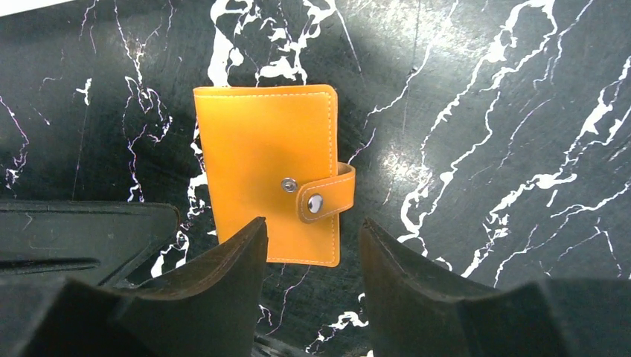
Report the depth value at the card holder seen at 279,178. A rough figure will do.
Approximately 17 cm.
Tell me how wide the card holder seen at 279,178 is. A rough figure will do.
About 8 cm, judging by the image.
